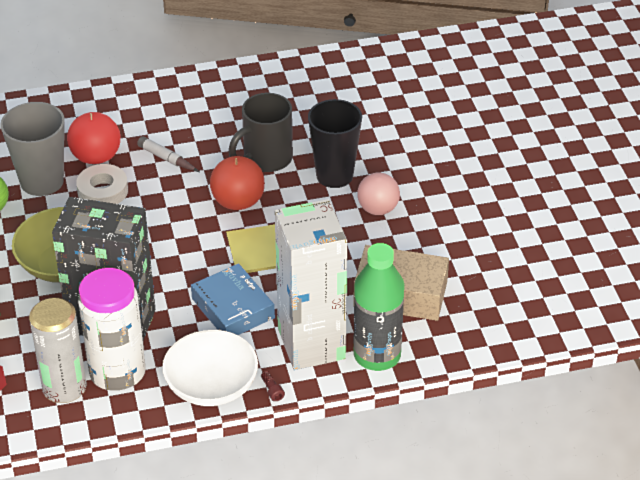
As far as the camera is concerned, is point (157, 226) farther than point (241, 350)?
Yes

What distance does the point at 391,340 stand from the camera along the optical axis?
1.991 m

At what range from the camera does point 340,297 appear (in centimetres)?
195.7

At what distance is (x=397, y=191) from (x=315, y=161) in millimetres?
126

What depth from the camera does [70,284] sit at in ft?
6.571

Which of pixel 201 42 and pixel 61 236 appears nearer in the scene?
pixel 61 236

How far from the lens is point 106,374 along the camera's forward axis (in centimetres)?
197.4

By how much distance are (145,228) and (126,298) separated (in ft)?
0.386

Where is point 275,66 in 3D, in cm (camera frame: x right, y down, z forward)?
(-6.6, -25.7, 245.3)

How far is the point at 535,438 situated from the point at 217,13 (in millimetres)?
1383

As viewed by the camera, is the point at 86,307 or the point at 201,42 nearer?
the point at 86,307

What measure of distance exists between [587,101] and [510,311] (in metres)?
0.441

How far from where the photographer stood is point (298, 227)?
6.261 feet

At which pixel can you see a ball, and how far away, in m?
[378, 193], 2.182 m

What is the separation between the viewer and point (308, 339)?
6.534ft

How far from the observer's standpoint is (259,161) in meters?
2.274

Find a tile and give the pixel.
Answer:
(253,248)

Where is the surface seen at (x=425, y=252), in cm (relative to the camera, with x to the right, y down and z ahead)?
(13.8, 1.6, 217.1)

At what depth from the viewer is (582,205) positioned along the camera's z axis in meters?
2.235
